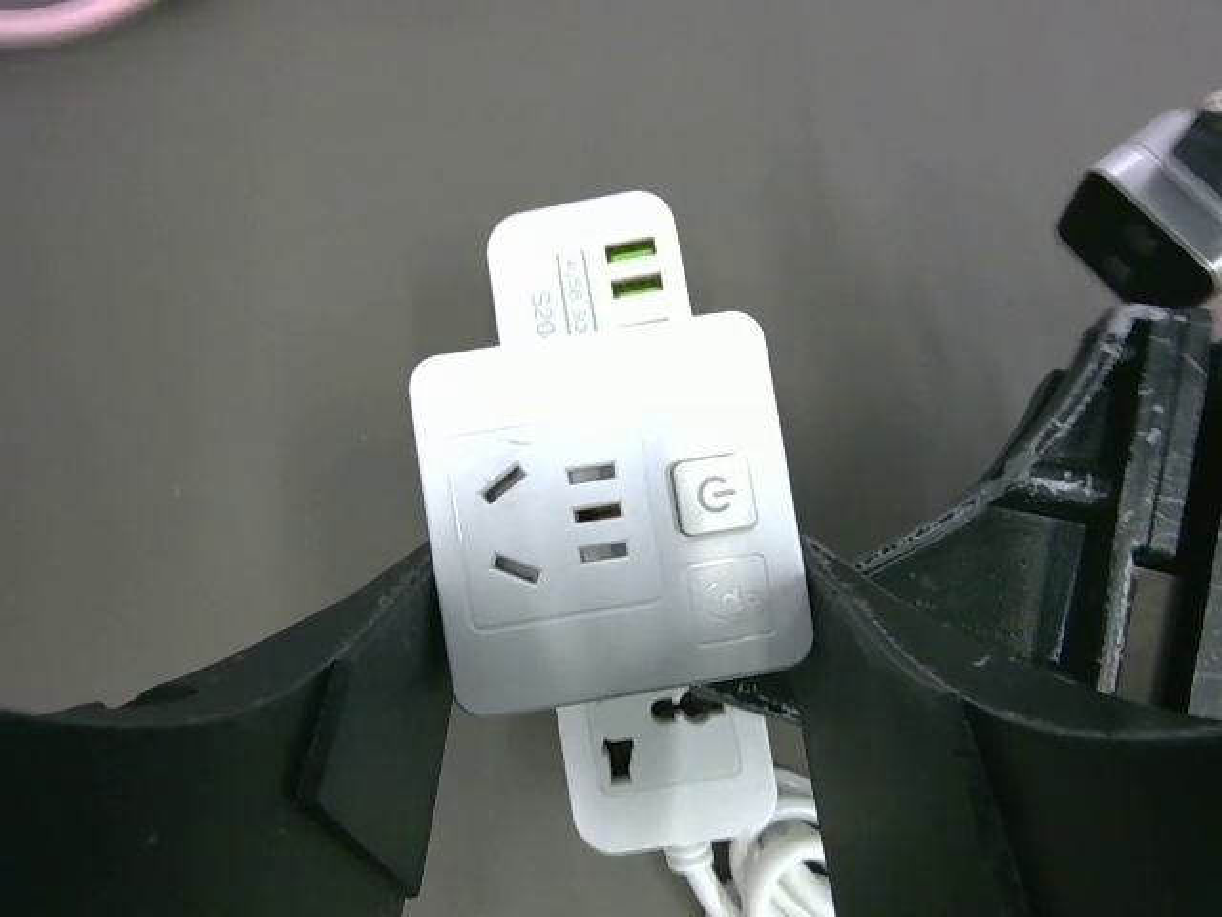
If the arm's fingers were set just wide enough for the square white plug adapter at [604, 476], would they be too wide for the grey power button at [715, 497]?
yes
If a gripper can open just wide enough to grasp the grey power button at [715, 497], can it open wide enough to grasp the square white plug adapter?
no
